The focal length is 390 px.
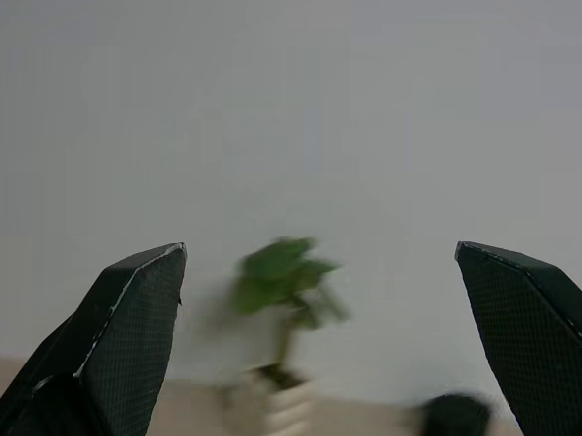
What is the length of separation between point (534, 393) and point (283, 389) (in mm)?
492

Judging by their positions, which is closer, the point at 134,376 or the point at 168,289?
the point at 134,376

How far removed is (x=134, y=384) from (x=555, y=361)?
2.94 inches

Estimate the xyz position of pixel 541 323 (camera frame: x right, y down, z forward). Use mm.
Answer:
(45, 19, 70)

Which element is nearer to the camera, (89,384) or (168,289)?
(89,384)

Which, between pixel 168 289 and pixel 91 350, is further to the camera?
pixel 168 289

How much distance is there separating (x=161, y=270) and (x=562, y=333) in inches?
3.05

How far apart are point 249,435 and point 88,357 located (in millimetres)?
534

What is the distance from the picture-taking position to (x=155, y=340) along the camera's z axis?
0.269ft

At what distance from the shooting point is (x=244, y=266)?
524 mm

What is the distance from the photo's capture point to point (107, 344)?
0.062 meters

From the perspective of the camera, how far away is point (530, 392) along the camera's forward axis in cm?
7.4

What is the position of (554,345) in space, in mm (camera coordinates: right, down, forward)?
(45, 22, 67)

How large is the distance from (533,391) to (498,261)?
0.026 meters

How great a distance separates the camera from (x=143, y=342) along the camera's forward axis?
7.5cm

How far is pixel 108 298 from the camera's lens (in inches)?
2.63

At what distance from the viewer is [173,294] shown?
3.76 inches

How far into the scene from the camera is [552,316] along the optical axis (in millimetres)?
67

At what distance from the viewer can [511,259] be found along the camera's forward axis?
8.3cm

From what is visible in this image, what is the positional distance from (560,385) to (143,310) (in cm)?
7.6

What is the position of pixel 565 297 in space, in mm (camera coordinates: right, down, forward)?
(49, 14, 69)
